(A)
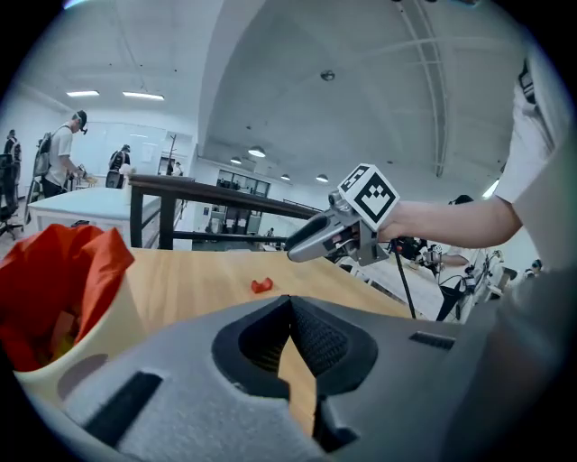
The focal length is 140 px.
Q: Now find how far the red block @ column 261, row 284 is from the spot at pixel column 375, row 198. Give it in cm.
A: 37.6 centimeters
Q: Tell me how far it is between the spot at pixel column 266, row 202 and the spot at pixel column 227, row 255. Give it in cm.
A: 33.8 centimeters
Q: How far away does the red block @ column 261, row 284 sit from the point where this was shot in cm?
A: 40.1 centimeters
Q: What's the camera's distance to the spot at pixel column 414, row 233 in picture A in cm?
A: 17.2 centimeters
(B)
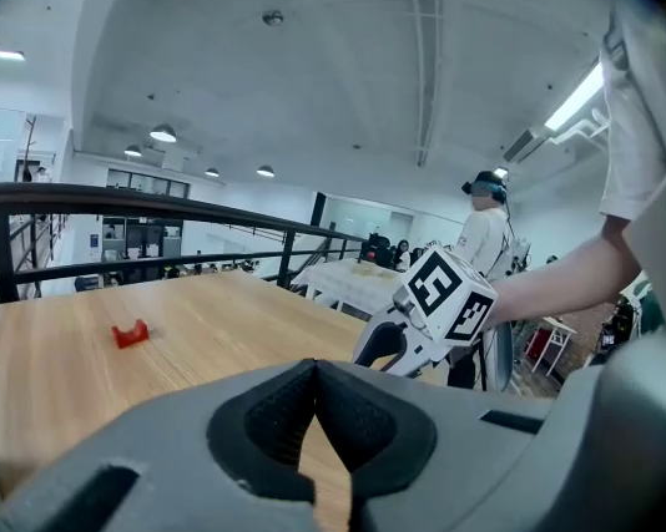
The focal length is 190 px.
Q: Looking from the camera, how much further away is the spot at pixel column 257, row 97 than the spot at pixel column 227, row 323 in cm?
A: 229.5 centimeters
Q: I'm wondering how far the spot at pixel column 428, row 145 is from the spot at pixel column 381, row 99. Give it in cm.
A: 162.6 centimeters
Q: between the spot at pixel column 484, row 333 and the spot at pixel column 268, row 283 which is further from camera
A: the spot at pixel column 268, row 283
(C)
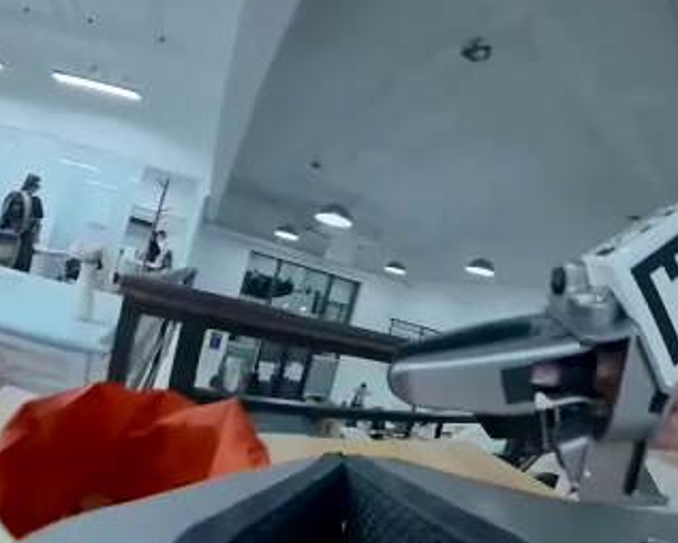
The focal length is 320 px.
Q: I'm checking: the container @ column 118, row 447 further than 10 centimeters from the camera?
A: yes
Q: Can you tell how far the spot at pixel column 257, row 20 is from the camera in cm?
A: 124.0 centimeters
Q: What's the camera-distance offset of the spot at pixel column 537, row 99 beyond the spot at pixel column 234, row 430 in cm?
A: 249.4 centimeters
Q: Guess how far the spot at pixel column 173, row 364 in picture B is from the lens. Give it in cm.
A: 22.4 centimeters
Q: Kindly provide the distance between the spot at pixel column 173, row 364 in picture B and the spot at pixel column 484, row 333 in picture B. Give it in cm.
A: 45.3 centimeters
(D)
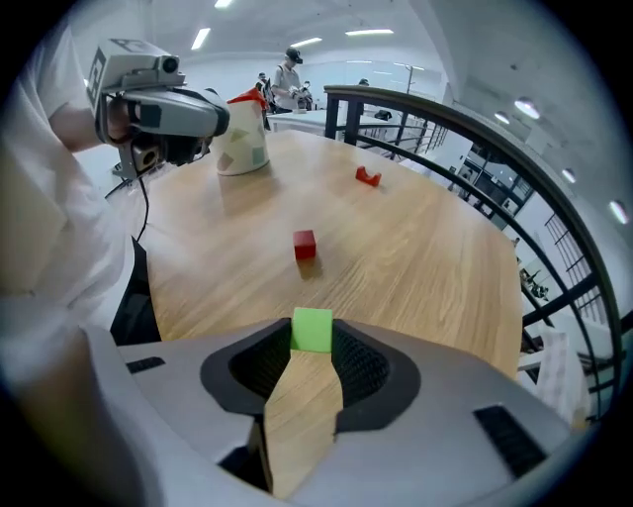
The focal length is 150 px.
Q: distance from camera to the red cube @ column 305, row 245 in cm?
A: 20.6 centimeters
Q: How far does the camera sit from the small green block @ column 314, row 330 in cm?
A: 11.4 centimeters
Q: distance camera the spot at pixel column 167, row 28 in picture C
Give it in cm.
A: 300.4 centimeters
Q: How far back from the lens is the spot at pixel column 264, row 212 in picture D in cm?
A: 28.9 centimeters
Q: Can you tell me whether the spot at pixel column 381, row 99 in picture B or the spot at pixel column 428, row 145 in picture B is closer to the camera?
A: the spot at pixel column 381, row 99 in picture B
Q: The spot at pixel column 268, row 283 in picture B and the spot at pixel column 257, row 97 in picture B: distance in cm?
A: 397.3 centimeters
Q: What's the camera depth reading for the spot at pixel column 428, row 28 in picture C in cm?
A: 237.6 centimeters
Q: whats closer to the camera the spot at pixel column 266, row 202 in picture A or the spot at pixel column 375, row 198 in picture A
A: the spot at pixel column 375, row 198 in picture A
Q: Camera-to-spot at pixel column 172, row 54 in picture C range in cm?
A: 337.1 centimeters
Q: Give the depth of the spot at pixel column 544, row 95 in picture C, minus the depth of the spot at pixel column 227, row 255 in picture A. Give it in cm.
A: 207.9 centimeters
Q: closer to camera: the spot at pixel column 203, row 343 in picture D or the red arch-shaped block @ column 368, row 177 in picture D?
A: the spot at pixel column 203, row 343 in picture D
